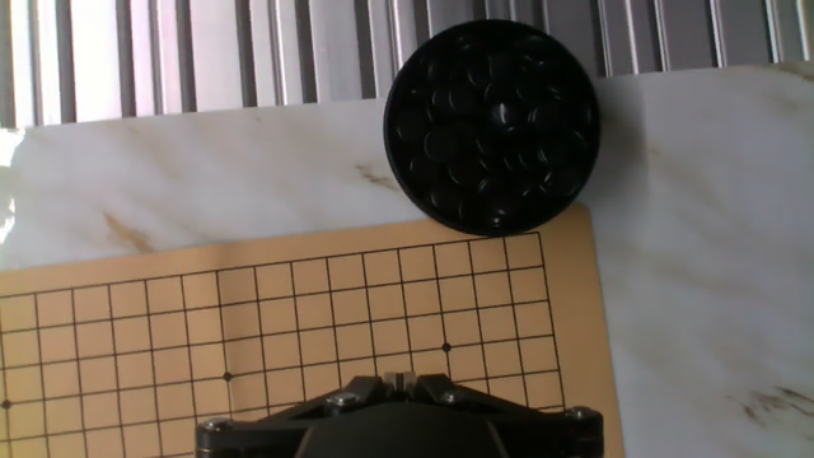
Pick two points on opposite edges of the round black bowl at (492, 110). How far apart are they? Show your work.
True size ≈ 12.8 cm
Edges: (384, 128), (598, 128)
Size in pixels = 598 - 384 = 214 px
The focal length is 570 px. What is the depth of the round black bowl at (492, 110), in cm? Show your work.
Distance = focal length · true size / size in pixels = 570 · 12.8 / 214 = 34.1 cm
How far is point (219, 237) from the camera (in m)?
0.378
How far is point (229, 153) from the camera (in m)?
0.382
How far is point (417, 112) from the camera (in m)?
0.346
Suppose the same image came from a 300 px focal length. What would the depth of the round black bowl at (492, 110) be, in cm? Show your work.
Distance = focal length · true size / size in pixels = 300 · 12.8 / 214 = 17.9 cm
